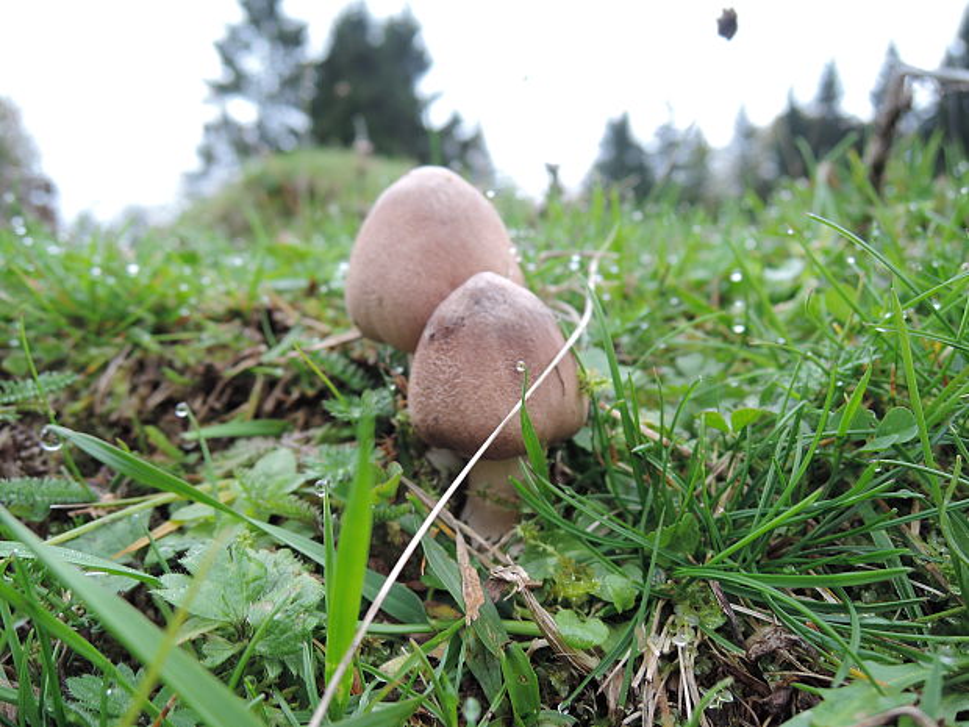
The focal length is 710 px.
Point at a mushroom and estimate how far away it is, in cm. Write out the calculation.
Position in the image: (489, 388)
Opposite edges: (489, 272), (493, 535)
Size in pixels = √((493 - 489)² + (535 - 272)²) = 263 px
True size ≈ 5.5 cm
Distance from the camera = focal length × true size / size in pixels = 710 × 5.5 / 263 = 14.8 cm
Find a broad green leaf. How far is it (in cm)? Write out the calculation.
Position in the image: (189, 493)
Opposite edges: (52, 427), (411, 602)
Size in pixels = √((411 - 52)² + (602 - 427)²) = 399 px
True size ≈ 6.2 cm
Distance from the camera = focal length × true size / size in pixels = 710 × 6.2 / 399 = 11.0 cm
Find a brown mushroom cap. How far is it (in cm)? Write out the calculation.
Position in the image: (422, 254)
Opposite edges: (357, 325), (477, 191)
Size in pixels = √((477 - 357)² + (325 - 191)²) = 180 px
True size ≈ 4.4 cm
Distance from the camera = focal length × true size / size in pixels = 710 × 4.4 / 180 = 17.4 cm
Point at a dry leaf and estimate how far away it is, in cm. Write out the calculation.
Position in the image: (469, 582)
Opposite edges: (460, 533), (474, 619)
Size in pixels = √((474 - 460)² + (619 - 533)²) = 87 px
True size ≈ 1.6 cm
Distance from the camera = focal length × true size / size in pixels = 710 × 1.6 / 87 = 13.1 cm
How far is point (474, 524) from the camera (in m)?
0.160
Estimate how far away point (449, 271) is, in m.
0.171
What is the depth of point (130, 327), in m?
0.217
